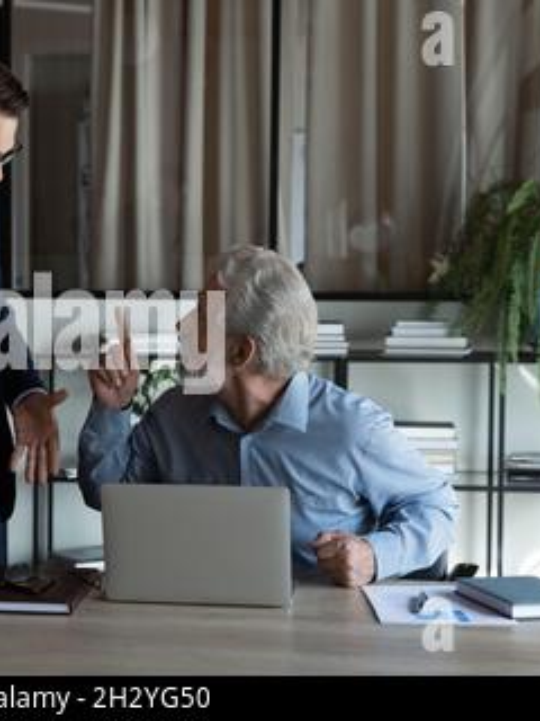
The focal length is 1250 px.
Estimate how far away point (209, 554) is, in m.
2.014
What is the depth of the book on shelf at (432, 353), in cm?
409.0
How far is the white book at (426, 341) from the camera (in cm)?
410.5
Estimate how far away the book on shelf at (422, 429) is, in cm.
412.1
